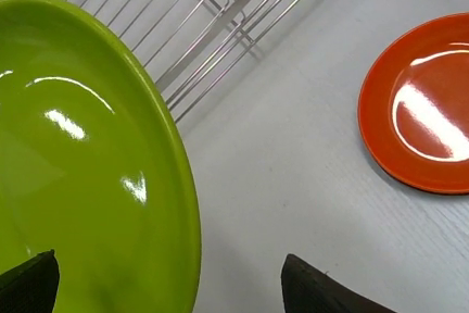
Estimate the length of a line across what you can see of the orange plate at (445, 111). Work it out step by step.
Real size ≈ 15.1 cm
Edge pixels: (446, 16), (446, 192)
Size in the image = 192 - 16 = 176 px
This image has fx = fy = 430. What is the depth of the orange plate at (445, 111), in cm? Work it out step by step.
Depth = focal length · real size / size in the image = 430 · 15.1 / 176 = 36.9 cm
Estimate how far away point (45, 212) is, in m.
0.195
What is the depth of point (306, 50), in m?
0.438
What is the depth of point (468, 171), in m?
0.346
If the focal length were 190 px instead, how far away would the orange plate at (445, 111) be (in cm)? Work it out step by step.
Depth = focal length · real size / size in the image = 190 · 15.1 / 176 = 16.3 cm
